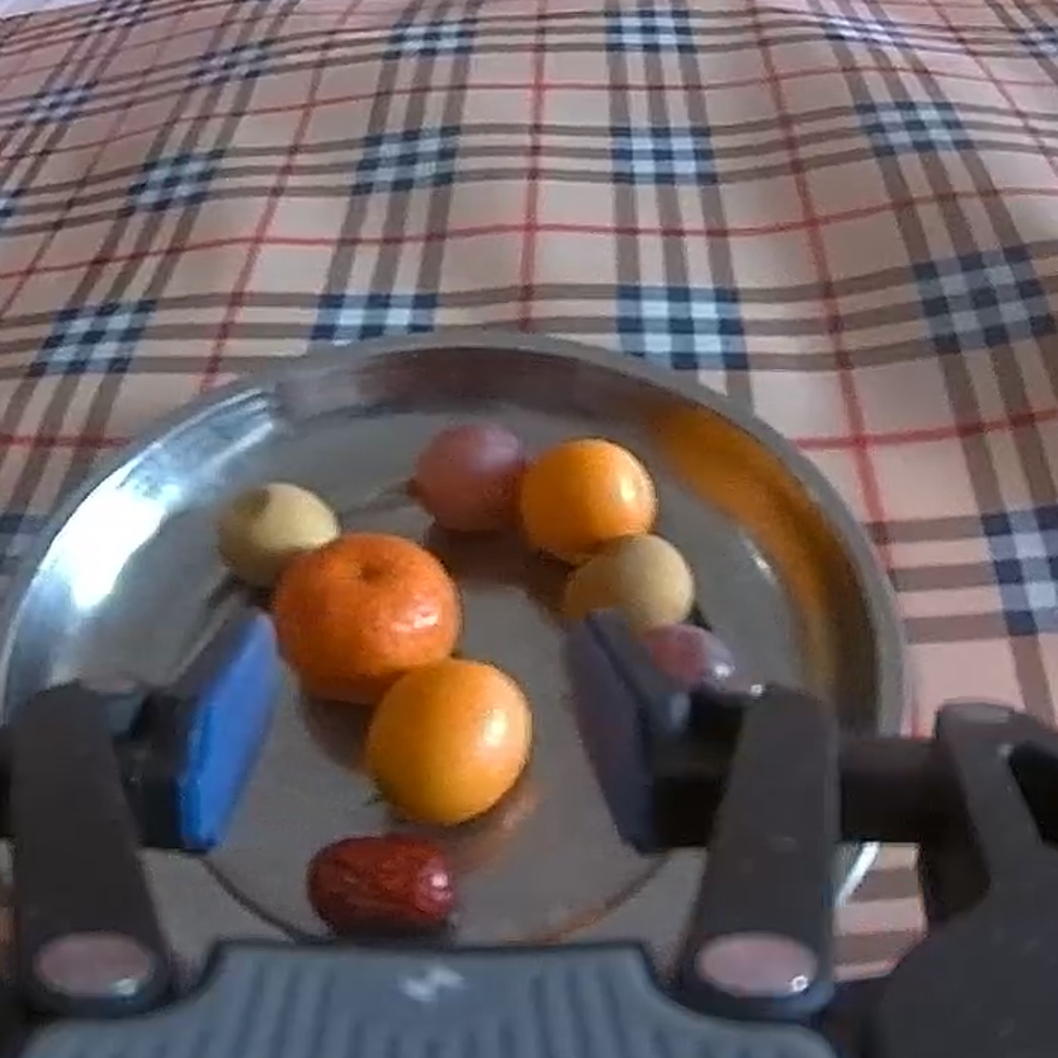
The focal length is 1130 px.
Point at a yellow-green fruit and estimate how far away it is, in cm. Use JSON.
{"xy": [272, 523], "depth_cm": 28.4}
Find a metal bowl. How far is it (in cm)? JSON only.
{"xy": [121, 591], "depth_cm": 28.8}
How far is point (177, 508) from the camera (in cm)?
30.4
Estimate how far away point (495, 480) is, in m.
0.29
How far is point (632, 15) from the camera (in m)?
0.51
